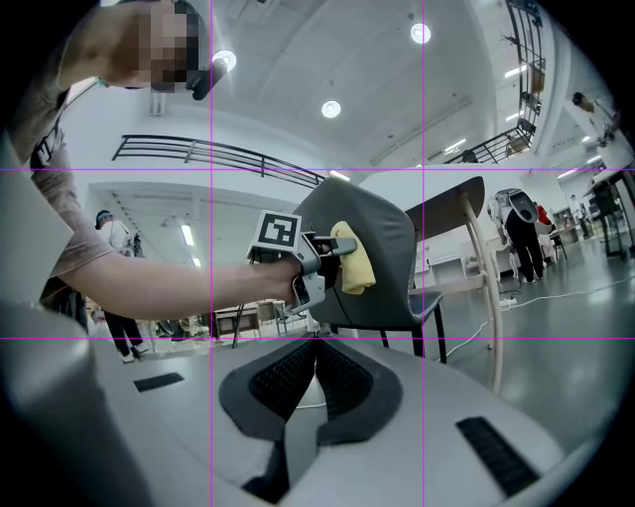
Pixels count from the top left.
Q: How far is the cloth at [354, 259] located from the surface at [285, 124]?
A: 5.39m.
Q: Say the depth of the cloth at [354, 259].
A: 0.29m.
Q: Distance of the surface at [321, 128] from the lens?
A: 4.34m.
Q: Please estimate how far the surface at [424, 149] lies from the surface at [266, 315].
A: 9.86m.
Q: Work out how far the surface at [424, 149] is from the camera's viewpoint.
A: 5.28m.
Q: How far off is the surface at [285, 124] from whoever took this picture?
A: 3.65m.
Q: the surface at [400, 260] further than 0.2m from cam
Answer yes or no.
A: Yes.
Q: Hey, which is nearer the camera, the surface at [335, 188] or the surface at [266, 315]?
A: The surface at [335, 188].
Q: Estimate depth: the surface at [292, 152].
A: 3.88m.
